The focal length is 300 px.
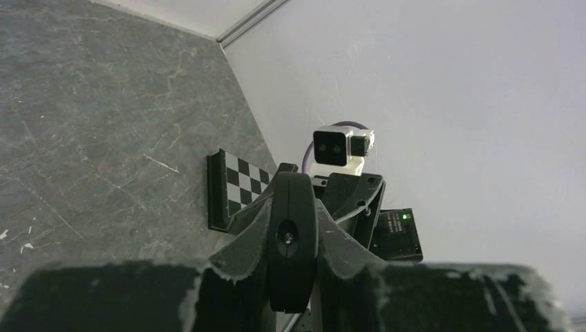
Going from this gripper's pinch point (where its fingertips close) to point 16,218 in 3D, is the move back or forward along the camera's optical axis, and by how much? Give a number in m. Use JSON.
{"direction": "forward", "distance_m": 0.169}

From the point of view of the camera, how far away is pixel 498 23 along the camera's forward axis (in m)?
0.633

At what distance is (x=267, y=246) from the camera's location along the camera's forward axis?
8.8 cm

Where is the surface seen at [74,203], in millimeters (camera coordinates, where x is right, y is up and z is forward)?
(-281, -45, 372)

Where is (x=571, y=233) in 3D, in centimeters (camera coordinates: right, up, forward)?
(59.8, -14.6, 64.8)

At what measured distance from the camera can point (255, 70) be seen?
86.8 cm

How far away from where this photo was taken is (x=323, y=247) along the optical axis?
8.6 centimetres

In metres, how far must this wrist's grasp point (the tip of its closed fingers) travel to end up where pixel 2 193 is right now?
0.357

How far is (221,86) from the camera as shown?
76.4 cm

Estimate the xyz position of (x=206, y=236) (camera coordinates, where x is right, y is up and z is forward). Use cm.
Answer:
(-16.3, -12.5, 53.2)

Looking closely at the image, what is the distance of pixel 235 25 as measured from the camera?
0.843 meters

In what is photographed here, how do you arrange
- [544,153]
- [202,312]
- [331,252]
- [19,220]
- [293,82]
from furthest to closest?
[293,82] → [544,153] → [19,220] → [331,252] → [202,312]

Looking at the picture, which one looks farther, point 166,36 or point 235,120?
point 235,120

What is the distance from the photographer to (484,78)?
660 mm

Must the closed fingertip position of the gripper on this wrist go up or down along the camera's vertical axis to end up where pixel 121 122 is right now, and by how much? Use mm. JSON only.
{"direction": "up", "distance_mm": 90}

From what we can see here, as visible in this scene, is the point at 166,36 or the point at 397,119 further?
the point at 397,119

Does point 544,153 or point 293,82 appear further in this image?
point 293,82

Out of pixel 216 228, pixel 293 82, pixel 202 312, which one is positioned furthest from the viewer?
pixel 293 82

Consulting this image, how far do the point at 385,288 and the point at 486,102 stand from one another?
0.774 m

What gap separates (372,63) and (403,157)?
0.809 ft

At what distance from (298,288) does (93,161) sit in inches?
17.08

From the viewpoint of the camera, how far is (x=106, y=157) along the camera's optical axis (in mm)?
431

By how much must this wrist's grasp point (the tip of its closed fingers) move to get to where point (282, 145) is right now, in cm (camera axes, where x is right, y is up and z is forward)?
(-4.3, 8.1, 72.6)

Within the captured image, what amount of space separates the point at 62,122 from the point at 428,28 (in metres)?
0.729

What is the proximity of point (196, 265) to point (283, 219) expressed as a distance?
0.196ft

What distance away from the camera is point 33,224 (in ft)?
1.078

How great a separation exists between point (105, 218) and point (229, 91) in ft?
1.586
